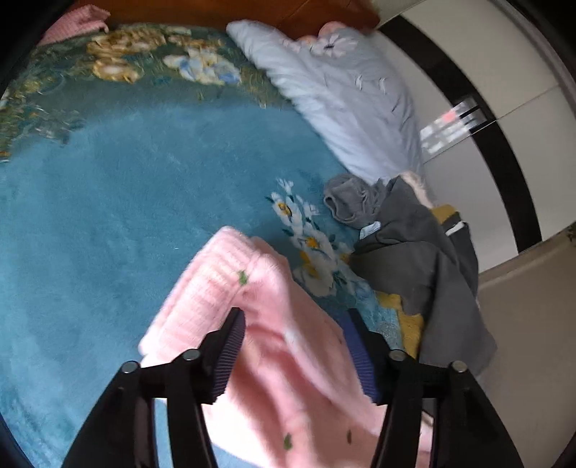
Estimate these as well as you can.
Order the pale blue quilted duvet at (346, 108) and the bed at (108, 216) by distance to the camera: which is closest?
The bed.
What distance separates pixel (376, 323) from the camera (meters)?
Approximately 0.340 m.
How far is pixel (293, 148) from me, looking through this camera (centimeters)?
Approximately 39.2 cm.
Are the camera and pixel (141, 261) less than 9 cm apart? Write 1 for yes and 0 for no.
0
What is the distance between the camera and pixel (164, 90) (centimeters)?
Approximately 24.2 cm.
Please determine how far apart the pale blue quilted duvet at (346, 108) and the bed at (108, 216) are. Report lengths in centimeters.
Approximately 58.8 cm.
